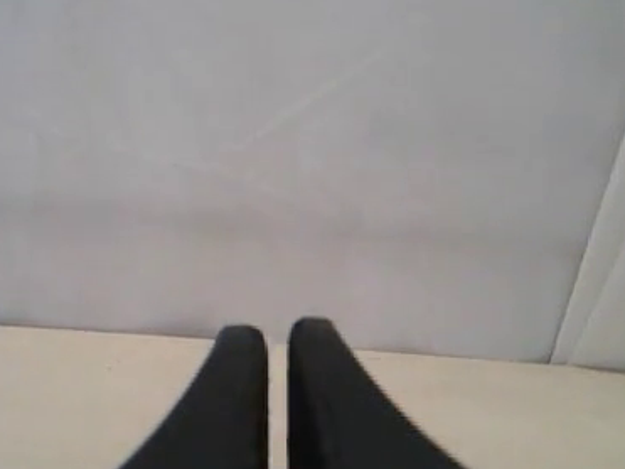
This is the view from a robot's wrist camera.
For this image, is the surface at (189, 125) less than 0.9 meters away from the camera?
yes
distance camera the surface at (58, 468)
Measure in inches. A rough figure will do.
21
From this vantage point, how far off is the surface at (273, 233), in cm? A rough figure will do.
72
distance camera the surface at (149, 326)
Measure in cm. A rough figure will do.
74
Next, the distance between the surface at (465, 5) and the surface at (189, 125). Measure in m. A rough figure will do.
0.24
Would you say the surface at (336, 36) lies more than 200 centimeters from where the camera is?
no
